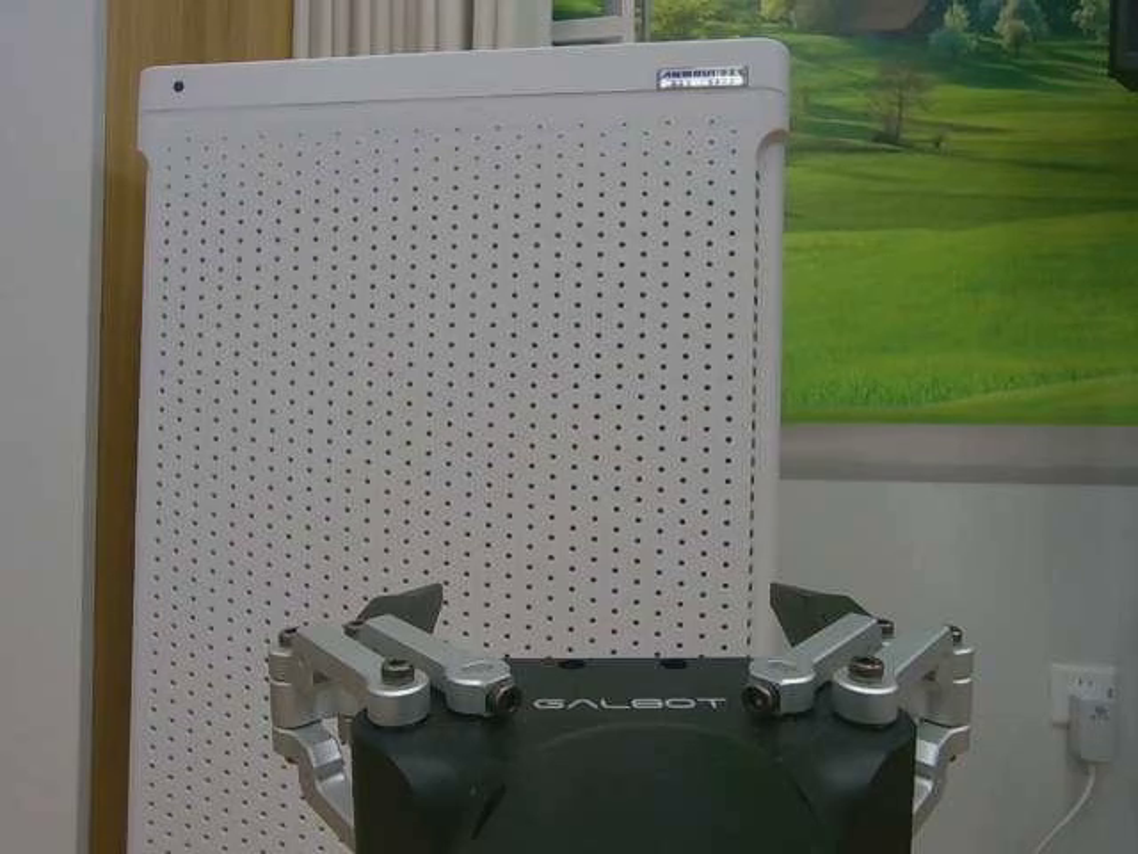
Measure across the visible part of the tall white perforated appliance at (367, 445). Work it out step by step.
Real size ~ 53.6 cm
Endpoints: (141, 442), (776, 452)
Size in pixels = sqrt((776 - 141)**2 + (452 - 442)**2) = 635 px
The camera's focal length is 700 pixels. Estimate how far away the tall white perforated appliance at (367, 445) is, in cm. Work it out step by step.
Distance from the camera = focal length * real size / size in pixels = 700 * 53.6 / 635 = 59.1 cm
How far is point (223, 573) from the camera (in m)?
0.589
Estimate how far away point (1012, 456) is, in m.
1.004
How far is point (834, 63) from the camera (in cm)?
104.1
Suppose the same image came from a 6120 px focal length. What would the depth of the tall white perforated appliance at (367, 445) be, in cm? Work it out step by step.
Distance from the camera = focal length * real size / size in pixels = 6120 * 53.6 / 635 = 516.6 cm
